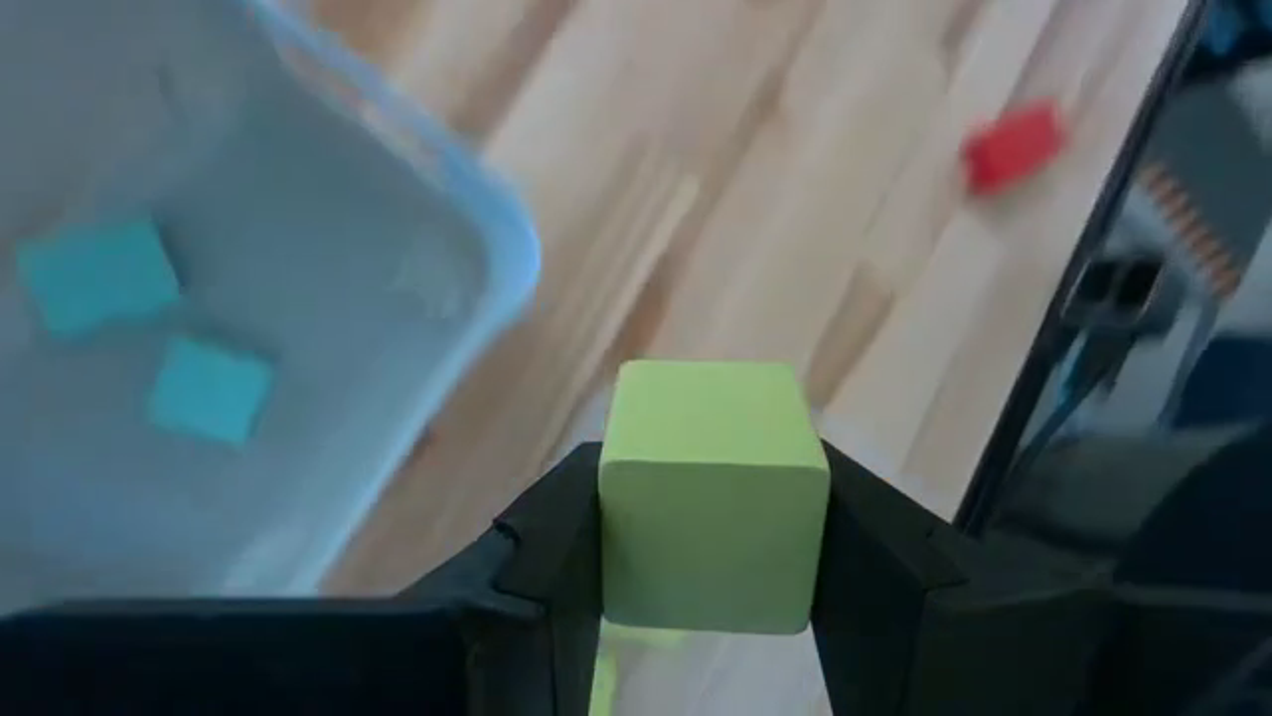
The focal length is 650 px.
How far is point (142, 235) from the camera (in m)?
0.205
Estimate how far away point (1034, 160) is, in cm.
34.8
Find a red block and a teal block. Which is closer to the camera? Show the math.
Red block: at (1014, 148), depth: about 34.3 cm
Teal block: at (94, 271), depth: about 20.1 cm
Compare the depths: 20.1 < 34.3
Closer to the camera: teal block
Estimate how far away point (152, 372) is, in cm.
21.4
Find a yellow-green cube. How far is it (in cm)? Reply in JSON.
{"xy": [712, 458], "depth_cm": 8.2}
